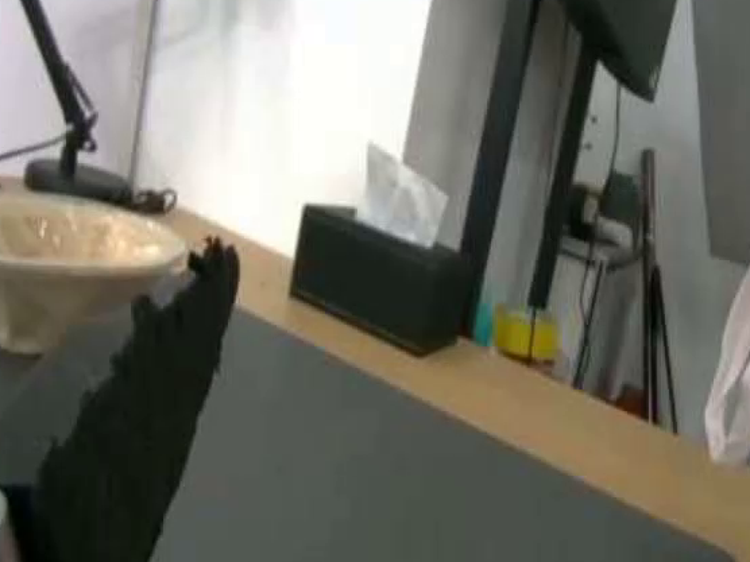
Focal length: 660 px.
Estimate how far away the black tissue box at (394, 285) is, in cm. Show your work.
Physical size ≈ 22.9 cm
Opposite edges: (297, 246), (463, 313)
Apparent size = √((463 - 297)² + (313 - 246)²) = 179 px
Depth = focal length × physical size / apparent size = 660 × 22.9 / 179 = 84.4 cm
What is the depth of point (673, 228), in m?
2.964
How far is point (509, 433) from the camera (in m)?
0.638
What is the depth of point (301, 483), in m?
0.456
